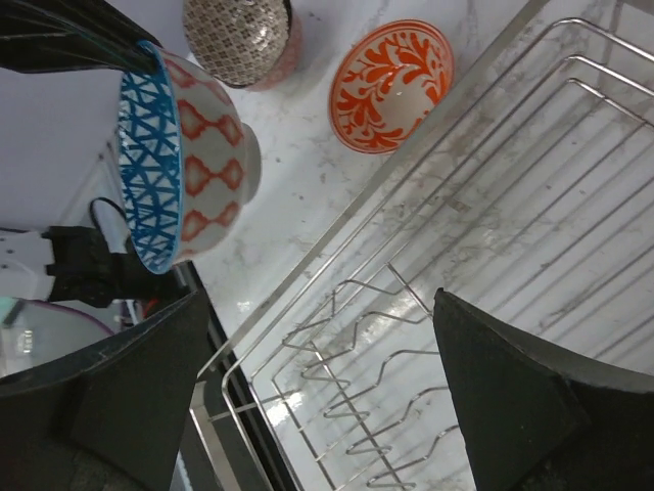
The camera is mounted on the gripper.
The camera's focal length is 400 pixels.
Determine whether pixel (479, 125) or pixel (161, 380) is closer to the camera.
pixel (161, 380)

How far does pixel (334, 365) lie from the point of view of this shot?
0.393 m

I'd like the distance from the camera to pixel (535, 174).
0.310 m

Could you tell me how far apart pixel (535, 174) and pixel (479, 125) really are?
0.065 m

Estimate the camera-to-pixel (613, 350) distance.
0.268 m

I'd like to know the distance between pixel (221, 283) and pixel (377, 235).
0.223 m

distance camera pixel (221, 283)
0.501 m

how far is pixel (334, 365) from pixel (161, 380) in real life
0.302 m

